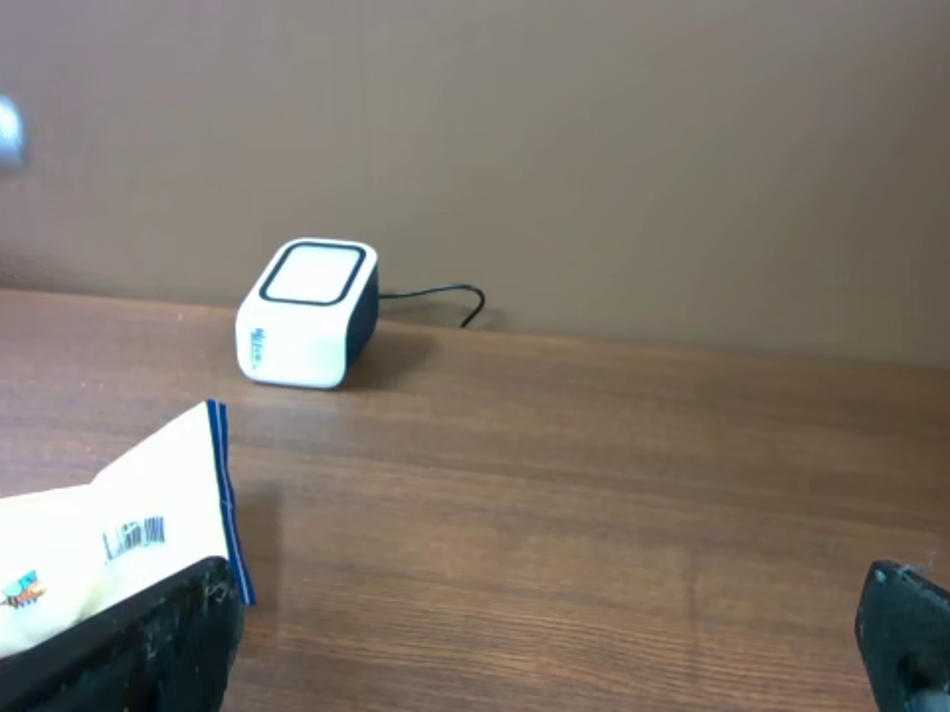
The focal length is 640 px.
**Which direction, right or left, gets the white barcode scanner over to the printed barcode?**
left

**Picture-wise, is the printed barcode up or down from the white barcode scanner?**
down

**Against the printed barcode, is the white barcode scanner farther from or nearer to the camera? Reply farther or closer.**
farther

